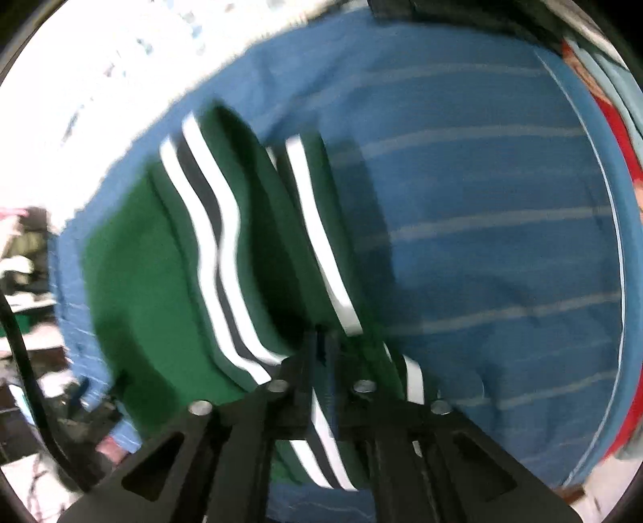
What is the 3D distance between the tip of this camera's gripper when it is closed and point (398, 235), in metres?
0.073

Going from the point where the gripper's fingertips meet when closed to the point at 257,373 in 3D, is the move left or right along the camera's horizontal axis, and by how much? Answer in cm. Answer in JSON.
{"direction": "left", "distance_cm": 3.7}

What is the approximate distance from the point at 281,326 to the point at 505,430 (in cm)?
17.3

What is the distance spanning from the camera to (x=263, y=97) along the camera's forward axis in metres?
0.152

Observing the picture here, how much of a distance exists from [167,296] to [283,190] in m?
0.117

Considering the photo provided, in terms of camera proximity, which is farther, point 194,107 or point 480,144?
point 194,107

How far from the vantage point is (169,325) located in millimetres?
161

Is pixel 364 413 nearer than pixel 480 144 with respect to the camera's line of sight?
Yes

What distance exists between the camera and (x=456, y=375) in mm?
127

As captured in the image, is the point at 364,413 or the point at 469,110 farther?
the point at 469,110

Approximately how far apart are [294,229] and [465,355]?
4.87 inches

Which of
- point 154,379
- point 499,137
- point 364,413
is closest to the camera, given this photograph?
point 364,413

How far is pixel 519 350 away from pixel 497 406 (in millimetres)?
40

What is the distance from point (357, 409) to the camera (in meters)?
0.065

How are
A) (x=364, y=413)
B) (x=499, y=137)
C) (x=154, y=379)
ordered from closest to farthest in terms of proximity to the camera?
(x=364, y=413) < (x=499, y=137) < (x=154, y=379)

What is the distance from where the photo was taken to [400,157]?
0.130 m

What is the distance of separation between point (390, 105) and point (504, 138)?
7.6 cm

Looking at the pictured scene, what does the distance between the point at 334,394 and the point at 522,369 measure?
0.128 metres

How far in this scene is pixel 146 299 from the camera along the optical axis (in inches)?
6.32

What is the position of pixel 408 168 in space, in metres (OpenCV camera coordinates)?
(0.052, -0.061, 0.130)

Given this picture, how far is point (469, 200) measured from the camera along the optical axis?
11.8 cm

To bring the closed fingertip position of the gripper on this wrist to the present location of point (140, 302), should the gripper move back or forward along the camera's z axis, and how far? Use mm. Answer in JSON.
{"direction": "forward", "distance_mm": 32}

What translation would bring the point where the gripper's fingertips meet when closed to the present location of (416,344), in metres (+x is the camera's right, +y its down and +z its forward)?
(0.056, 0.006, 0.007)

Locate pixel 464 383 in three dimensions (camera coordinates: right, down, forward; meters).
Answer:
(0.090, 0.069, 0.125)

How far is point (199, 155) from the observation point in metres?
0.111

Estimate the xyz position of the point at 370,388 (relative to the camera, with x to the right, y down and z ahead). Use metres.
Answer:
(0.016, 0.036, 0.072)

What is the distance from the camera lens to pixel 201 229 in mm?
125
